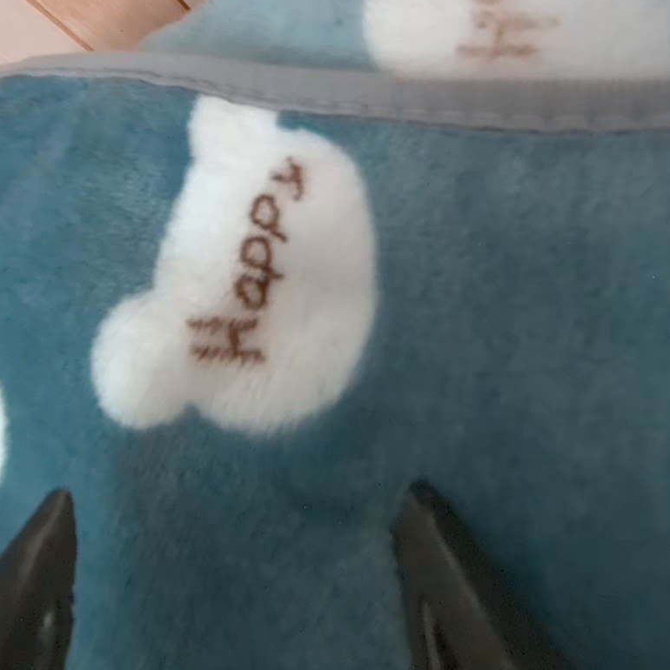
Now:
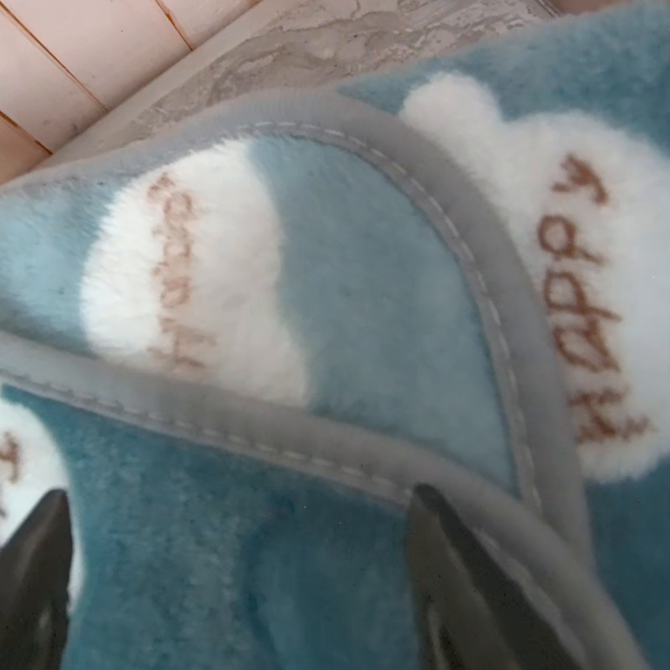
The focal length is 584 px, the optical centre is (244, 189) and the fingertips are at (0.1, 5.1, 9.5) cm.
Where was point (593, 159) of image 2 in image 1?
out of view
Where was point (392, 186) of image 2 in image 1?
out of view
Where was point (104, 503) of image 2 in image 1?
[413, 205]
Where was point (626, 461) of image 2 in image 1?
out of view
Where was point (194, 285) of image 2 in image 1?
out of view
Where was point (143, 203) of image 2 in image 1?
out of view
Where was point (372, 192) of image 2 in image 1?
out of view
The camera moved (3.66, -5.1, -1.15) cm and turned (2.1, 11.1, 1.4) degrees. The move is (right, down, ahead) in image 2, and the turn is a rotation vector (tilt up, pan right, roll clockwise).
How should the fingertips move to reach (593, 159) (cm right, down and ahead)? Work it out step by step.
Same point in image 1: out of view, so can't triangulate
Depth by eye ≈ 10.3 cm
Right of the camera = (x − centre x) × depth ÷ focal length = (593 − 244) × 10.3 ÷ 584 = 6.2 cm
Down from the camera = (y − centre y) × depth ÷ focal length = (159 − 189) × 10.3 ÷ 584 = -0.5 cm
From the fingertips = (right, down, depth) − fingertips = (6.2, -0.5, 10.3) − (0.1, 5.1, 9.5) = (6.1, -5.6, 0.8) cm
If I closed now, would that point be between the fingertips? no
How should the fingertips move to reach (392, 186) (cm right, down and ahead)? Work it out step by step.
Same point in image 1: out of view, so can't triangulate
Depth by eye ≈ 11.2 cm
Right of the camera = (x − centre x) × depth ÷ focal length = (392 − 244) × 11.2 ÷ 584 = 2.8 cm
Down from the camera = (y − centre y) × depth ÷ focal length = (186 − 189) × 11.2 ÷ 584 = -0.1 cm
From the fingertips = (right, down, depth) − fingertips = (2.8, -0.1, 11.2) − (0.1, 5.1, 9.5) = (2.7, -5.2, 1.7) cm
If I closed now, would that point be between the fingertips? no
